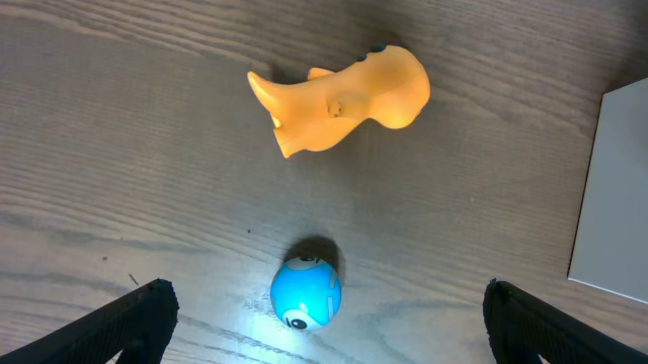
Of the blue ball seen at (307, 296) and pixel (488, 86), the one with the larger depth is pixel (488, 86).
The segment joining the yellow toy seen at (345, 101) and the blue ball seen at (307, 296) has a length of 0.148 metres.
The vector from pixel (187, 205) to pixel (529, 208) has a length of 0.328 metres.
